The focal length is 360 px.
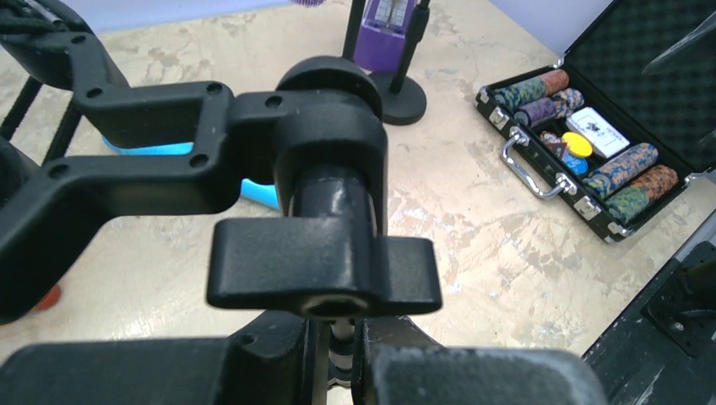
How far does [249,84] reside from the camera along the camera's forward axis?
1.713 ft

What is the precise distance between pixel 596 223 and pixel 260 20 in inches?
24.01

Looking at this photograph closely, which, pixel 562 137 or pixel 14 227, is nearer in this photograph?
pixel 14 227

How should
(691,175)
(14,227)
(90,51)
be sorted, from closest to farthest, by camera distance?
(14,227), (90,51), (691,175)

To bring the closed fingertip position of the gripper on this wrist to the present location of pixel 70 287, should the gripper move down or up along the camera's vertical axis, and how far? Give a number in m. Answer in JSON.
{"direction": "down", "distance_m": 0.052}

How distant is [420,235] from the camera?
1.462ft

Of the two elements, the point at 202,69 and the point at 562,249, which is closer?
the point at 562,249

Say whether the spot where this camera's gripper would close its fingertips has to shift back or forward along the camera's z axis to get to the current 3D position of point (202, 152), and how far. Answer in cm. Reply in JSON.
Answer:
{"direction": "back", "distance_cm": 6.5}

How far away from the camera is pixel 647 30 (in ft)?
1.90

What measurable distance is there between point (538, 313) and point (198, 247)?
0.39m

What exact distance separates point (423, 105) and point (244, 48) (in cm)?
29.3

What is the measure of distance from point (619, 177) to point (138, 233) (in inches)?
24.37

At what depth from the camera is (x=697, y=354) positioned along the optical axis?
1.387 ft

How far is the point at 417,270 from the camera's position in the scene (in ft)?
0.22

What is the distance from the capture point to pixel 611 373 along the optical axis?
1.296 feet

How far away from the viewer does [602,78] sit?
62.9 centimetres

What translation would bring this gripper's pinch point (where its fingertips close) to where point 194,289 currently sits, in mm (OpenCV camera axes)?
(-159, 59, 207)

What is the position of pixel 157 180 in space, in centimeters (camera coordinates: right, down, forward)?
(-4.7, -0.6, 8.1)

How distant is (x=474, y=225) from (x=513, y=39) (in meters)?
0.51

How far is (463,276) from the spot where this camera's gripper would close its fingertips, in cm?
31.1

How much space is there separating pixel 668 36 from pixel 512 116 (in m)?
0.28

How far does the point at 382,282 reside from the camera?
0.06 m

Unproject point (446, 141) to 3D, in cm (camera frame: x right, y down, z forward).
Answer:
(12.4, -9.7, 54.5)

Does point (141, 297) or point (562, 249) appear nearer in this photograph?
point (141, 297)

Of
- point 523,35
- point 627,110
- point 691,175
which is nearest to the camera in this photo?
point 691,175

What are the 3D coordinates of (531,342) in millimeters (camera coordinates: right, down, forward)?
(186, 152, 399)

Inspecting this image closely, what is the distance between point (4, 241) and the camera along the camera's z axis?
0.07m
